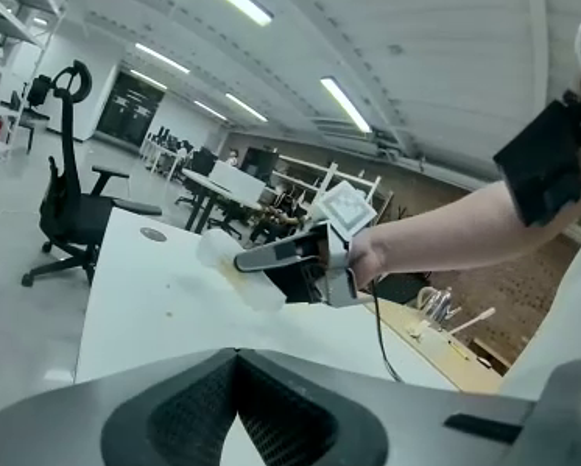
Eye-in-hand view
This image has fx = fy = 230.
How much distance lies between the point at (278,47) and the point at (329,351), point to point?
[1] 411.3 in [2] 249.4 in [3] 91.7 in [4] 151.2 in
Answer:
[4] 151.2 in
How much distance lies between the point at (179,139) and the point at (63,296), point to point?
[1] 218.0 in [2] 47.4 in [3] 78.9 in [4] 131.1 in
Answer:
[1] 218.0 in
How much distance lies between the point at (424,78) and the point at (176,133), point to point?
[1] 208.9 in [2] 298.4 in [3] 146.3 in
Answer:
[1] 208.9 in
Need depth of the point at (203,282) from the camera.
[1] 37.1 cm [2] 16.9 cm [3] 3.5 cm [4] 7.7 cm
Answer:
[1] 37.1 cm
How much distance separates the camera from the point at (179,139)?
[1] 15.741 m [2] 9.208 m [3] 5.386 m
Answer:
[3] 5.386 m
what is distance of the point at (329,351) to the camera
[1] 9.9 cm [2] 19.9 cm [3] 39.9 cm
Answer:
[3] 39.9 cm
